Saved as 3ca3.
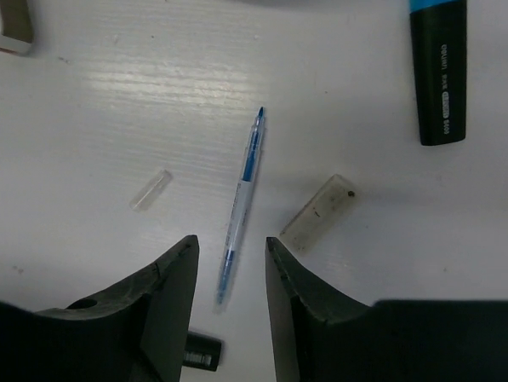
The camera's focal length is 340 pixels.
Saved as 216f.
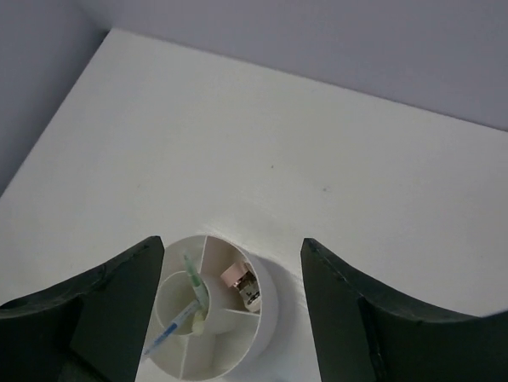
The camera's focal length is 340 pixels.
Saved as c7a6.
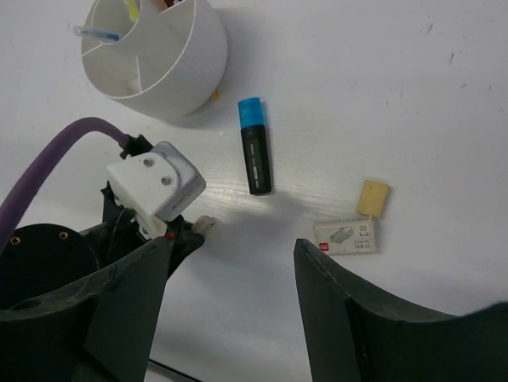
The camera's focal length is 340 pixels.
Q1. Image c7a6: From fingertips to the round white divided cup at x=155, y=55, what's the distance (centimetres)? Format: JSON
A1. {"value_cm": 26.6}

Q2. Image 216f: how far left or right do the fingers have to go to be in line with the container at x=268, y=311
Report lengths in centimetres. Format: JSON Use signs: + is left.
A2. {"left_cm": -3.1}

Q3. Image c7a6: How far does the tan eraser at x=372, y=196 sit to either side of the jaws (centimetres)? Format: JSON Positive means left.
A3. {"left_cm": -12.4}

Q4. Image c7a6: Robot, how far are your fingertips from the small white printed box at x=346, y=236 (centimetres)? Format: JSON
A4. {"value_cm": 18.7}

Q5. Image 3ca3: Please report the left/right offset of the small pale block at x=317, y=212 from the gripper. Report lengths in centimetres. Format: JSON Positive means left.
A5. {"left_cm": -5.2}

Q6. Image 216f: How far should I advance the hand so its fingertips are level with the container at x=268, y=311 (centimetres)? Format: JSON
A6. {"value_cm": 5.2}

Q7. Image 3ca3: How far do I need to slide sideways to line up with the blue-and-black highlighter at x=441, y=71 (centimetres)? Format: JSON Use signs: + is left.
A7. {"left_cm": -11.2}

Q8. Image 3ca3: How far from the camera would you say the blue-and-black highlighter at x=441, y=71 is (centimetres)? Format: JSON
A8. {"value_cm": 17.7}

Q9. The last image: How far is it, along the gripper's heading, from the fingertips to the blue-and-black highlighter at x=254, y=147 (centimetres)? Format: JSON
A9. {"value_cm": 19.1}

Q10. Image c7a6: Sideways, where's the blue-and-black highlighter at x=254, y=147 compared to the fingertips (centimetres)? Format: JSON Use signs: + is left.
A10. {"left_cm": -1.7}

